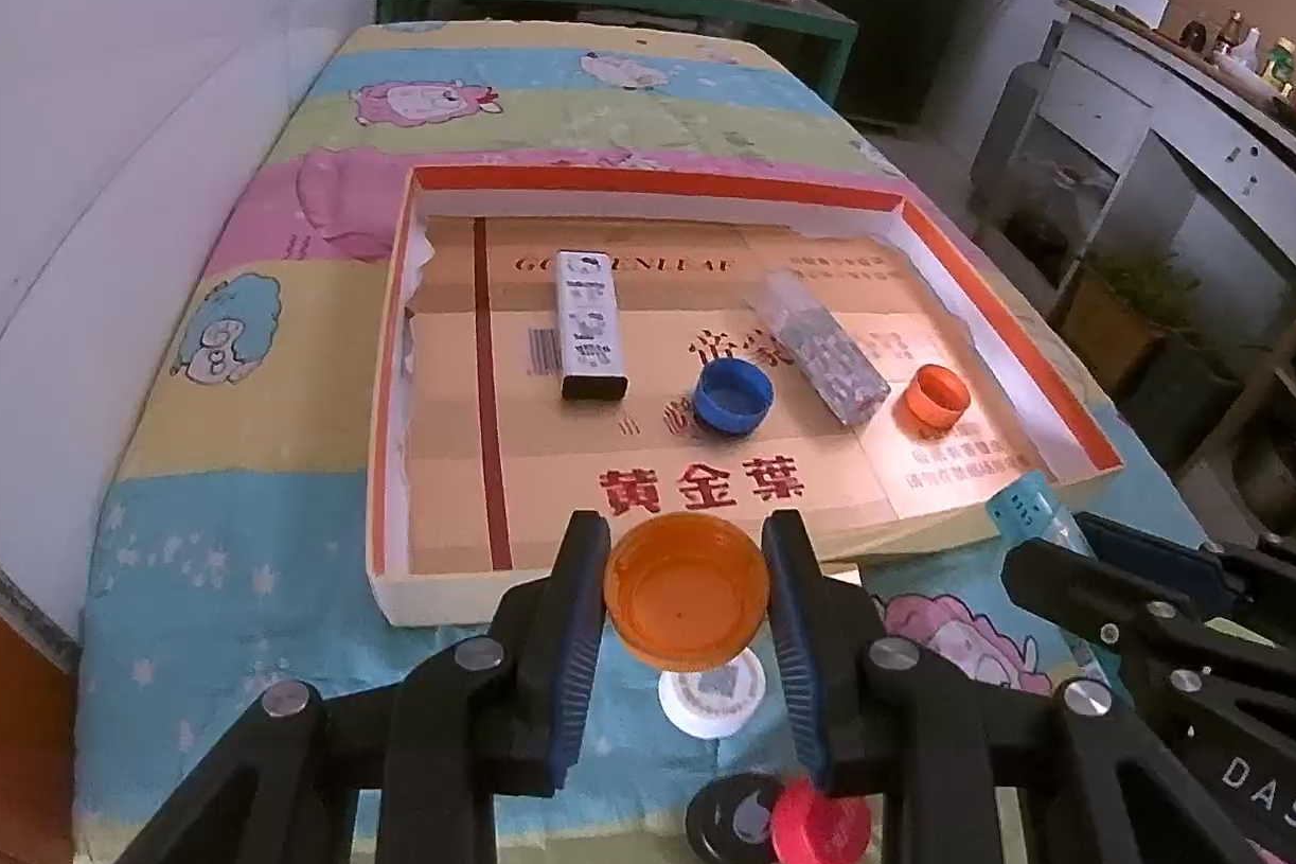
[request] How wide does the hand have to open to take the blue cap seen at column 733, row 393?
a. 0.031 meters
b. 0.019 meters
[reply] a
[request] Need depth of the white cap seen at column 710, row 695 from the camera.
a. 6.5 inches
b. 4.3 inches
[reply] a
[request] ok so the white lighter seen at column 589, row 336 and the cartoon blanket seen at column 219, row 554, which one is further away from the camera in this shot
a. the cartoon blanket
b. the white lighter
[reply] b
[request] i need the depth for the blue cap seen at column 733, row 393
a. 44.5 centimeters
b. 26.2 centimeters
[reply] b
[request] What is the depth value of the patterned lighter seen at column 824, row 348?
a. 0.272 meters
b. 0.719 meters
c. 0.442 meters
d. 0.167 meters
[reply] a
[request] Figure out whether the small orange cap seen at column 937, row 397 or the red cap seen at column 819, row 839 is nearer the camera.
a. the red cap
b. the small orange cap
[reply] a
